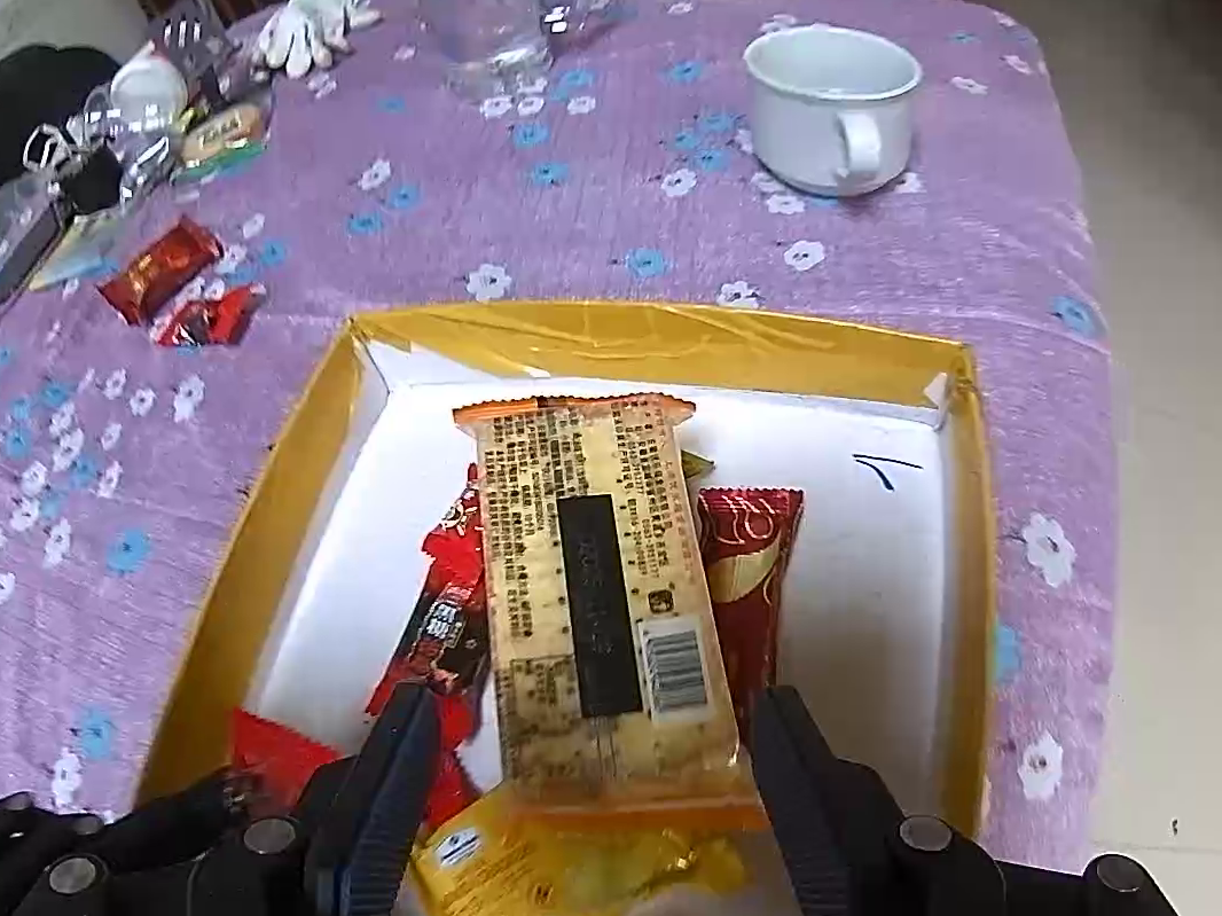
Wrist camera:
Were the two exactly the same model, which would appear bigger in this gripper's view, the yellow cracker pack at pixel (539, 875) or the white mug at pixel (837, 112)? The yellow cracker pack
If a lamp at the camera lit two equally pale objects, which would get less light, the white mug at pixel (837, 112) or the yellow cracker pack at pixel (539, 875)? The white mug
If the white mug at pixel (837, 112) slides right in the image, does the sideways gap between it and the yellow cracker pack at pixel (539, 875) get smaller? No
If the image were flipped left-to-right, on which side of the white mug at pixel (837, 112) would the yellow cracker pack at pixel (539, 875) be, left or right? Right
